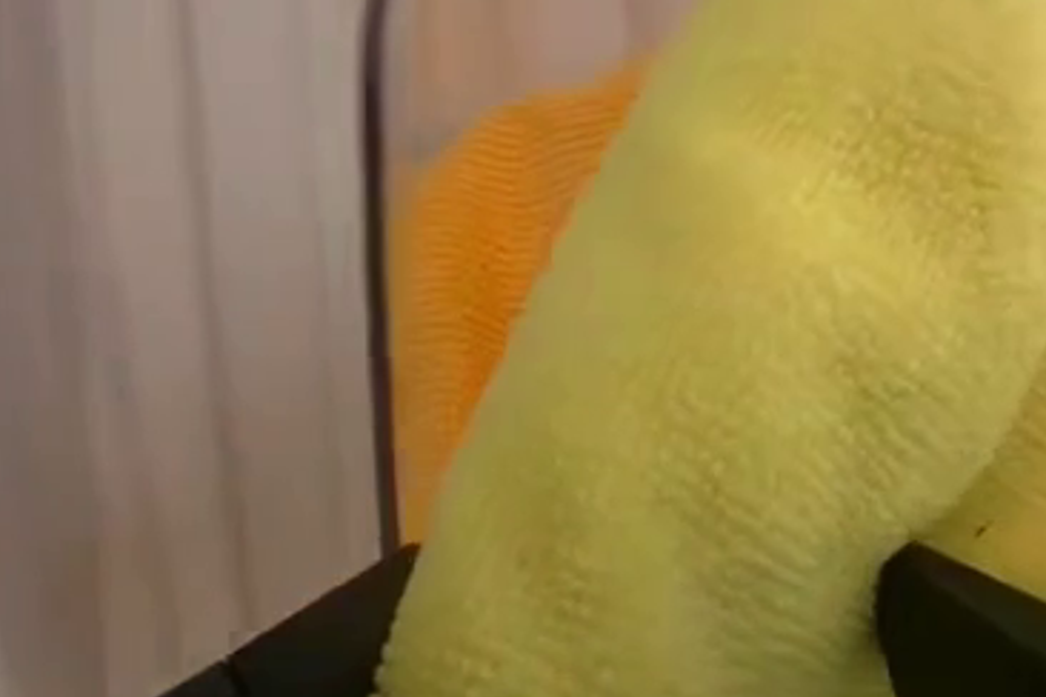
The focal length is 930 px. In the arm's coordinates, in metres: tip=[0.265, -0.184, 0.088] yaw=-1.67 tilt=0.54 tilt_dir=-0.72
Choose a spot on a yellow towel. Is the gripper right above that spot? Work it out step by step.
Yellow towel: pixel (881, 389)
Going straight down, the gripper lands at: (676, 577)
Gap right in the image: about 0.012 m
Gap up in the image: about 0.020 m
Image right, in the arm's axes = (cos(yaw), sin(yaw)) = (cos(-1.67), sin(-1.67)) = (-0.099, -0.995)
Image up, in the arm's axes = (-sin(yaw), cos(yaw)) = (0.995, -0.099)
Move = gap right * image right + gap up * image up = 0.012 * (-0.099, -0.995) + 0.020 * (0.995, -0.099) = (0.019, -0.014) m
Target = tip + move = (0.265, -0.184) + (0.019, -0.014) = (0.284, -0.198) m
Length of the move = sqrt(0.019^2 + (-0.014)^2) = 0.024 m
Lined up (within 0.02 m)? 0.024 >= 0.02, so no
